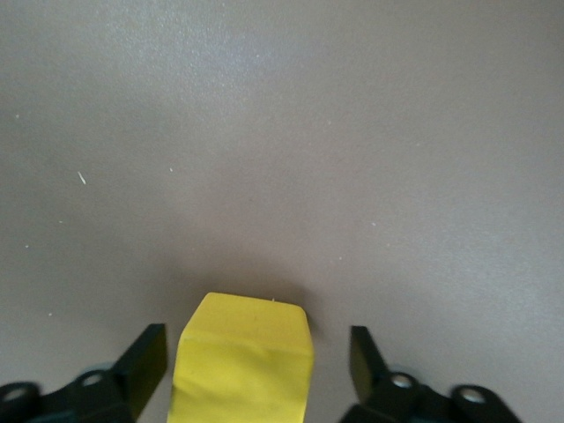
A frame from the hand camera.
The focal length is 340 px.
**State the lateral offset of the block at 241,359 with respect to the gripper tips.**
0.4 centimetres left

